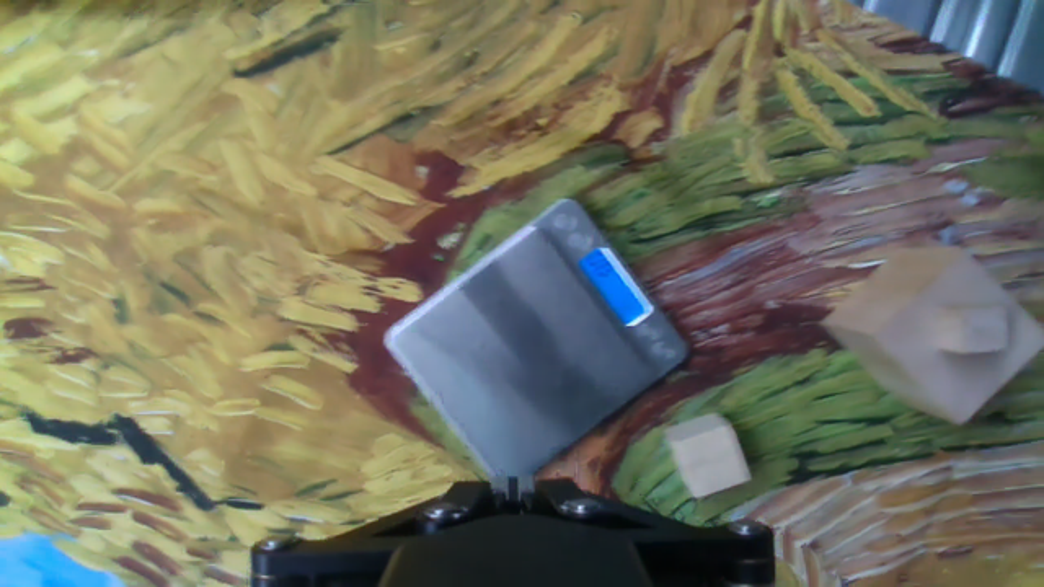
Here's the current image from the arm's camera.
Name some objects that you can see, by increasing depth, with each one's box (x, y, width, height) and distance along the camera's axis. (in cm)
small wooden cube: [935, 305, 75, 49]; 31.8 cm
large wooden block: [824, 246, 220, 178]; 33.2 cm
small wooden cube: [666, 414, 84, 83]; 37.2 cm
silver digital scale: [385, 201, 302, 275]; 38.3 cm

